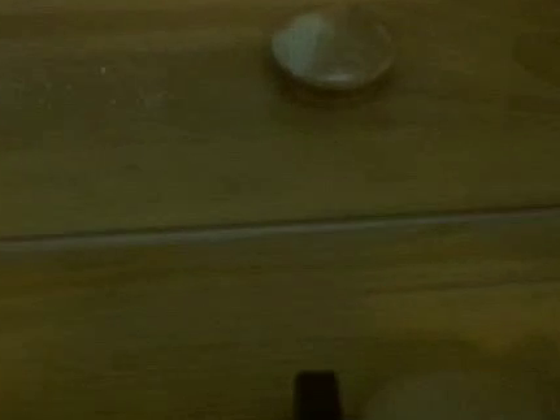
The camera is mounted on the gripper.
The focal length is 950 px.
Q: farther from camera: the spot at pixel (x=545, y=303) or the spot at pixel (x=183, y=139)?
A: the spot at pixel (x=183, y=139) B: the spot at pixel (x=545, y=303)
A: A
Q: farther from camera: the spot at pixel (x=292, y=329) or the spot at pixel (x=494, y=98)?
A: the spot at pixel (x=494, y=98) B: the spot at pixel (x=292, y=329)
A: A
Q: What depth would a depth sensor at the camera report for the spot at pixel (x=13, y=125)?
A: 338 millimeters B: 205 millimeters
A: A
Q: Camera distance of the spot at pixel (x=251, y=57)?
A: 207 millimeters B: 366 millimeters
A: B
